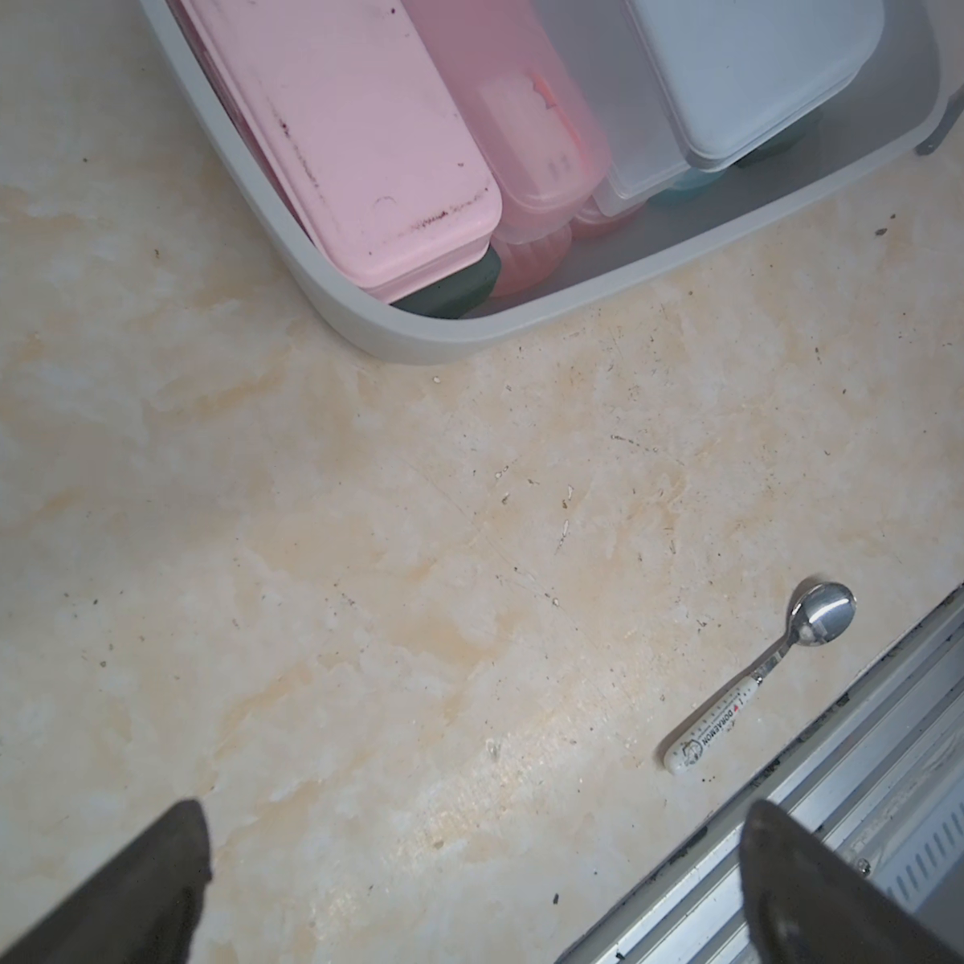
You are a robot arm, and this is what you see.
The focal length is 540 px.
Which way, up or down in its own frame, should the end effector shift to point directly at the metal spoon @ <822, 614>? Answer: down
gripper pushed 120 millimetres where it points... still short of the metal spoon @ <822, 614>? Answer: yes
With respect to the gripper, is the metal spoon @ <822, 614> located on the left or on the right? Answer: right
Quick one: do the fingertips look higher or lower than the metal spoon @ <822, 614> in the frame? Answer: lower
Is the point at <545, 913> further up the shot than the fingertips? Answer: no
